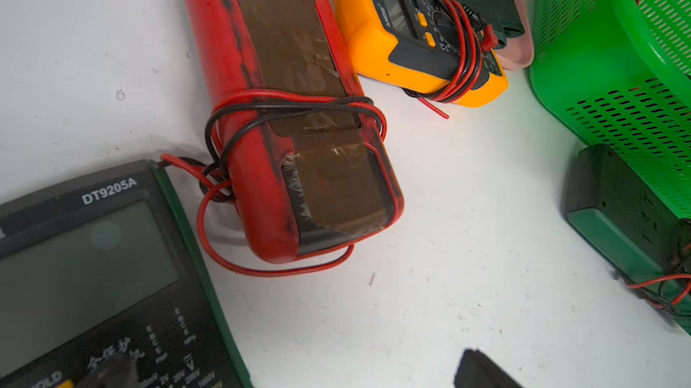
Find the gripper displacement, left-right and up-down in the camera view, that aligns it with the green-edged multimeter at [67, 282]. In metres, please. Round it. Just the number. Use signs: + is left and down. 0.08, 0.00
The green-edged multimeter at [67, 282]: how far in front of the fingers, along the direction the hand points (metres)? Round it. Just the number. 0.03
